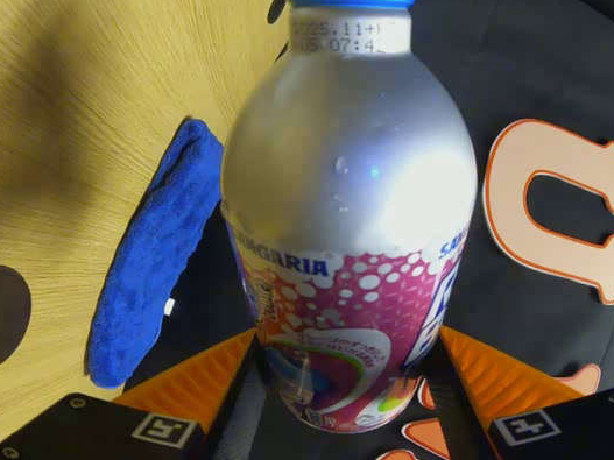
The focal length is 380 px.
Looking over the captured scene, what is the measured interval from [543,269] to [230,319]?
452mm

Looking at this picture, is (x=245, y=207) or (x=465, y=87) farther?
(x=465, y=87)

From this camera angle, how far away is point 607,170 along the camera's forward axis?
519mm

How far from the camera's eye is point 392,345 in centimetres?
10.0

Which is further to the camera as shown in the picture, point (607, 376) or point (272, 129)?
point (607, 376)

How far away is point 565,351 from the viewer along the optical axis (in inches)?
17.83

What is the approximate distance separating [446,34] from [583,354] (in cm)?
68.6

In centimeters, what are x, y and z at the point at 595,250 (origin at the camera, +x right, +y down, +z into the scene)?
(46.9, 6.5, 48.4)

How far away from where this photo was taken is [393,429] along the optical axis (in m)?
0.452

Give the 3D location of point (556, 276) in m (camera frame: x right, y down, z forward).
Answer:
(0.367, 0.098, 0.470)

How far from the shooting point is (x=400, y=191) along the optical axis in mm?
68

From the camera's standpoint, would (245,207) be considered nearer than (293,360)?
Yes

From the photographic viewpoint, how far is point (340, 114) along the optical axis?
2.59 inches

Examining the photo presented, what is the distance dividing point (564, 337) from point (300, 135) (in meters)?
0.590

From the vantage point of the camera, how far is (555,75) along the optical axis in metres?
0.542

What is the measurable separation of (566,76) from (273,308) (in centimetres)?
76.3

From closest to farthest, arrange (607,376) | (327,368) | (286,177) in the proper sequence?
(286,177) → (327,368) → (607,376)

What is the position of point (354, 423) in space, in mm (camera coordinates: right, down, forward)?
(17, 93, 137)

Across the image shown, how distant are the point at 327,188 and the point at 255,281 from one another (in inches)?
1.58

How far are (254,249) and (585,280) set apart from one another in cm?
59.8

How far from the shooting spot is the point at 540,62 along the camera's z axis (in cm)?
54.2

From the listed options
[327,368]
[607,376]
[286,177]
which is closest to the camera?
[286,177]

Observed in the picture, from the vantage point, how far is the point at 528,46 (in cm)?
54.0
